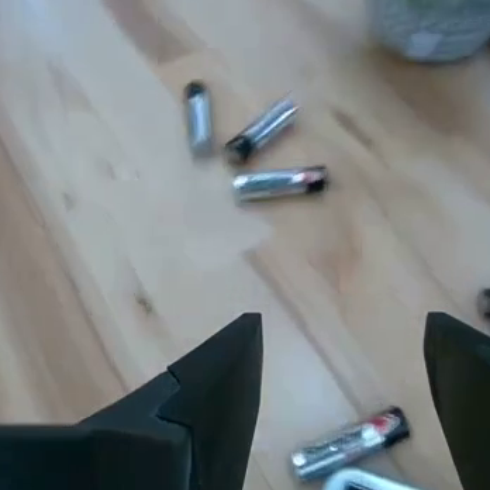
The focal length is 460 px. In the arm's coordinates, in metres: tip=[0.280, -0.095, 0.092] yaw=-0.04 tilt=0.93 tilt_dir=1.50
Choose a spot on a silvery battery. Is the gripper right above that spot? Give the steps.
Silvery battery: at (349, 440)
Where the gripper would land: (316, 421)
Error right in the image ~ 0.013 m
Error up in the image ~ -0.007 m
Image right, in the arm's axes = (cos(yaw), sin(yaw)) = (cos(-0.04), sin(-0.04)) = (0.999, -0.040)
Image up, in the arm's axes = (-sin(yaw), cos(yaw)) = (0.040, 0.999)
Move = error right * image right + error up * image up = 0.013 * (0.999, -0.040) + (-0.007) * (0.040, 0.999) = (0.013, -0.008) m
New position = tip + move = (0.280, -0.095) + (0.013, -0.008) = (0.293, -0.103) m
Distance to move = sqrt(0.013**2 + (-0.008)**2) = 0.015 m
Lined up (within 0.02 m)? 0.015 < 0.02, so yes
